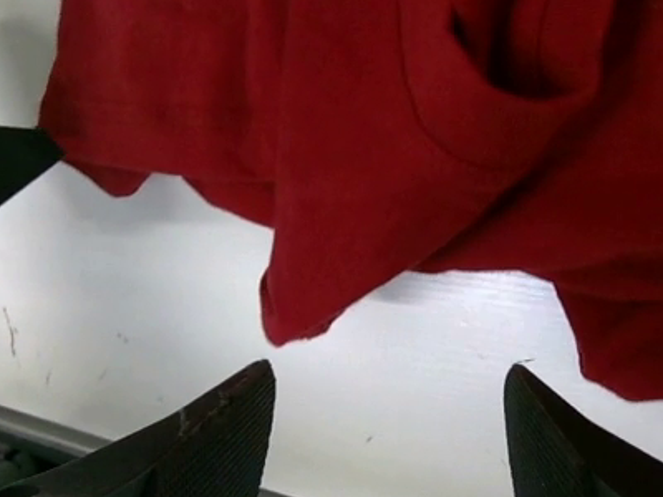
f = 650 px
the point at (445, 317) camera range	24 centimeters.
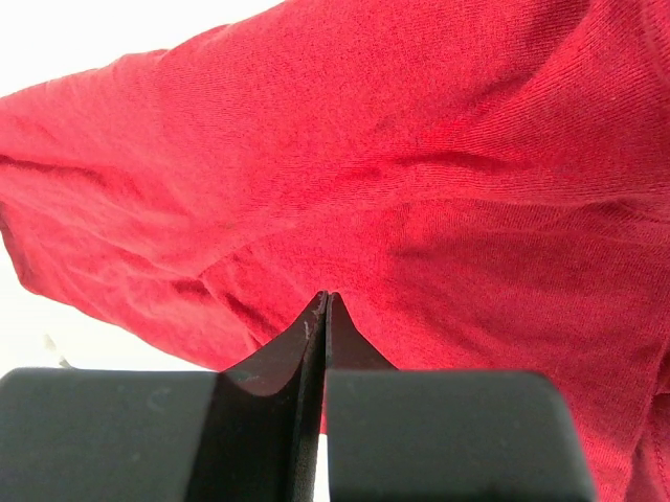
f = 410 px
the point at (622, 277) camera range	12 centimeters.
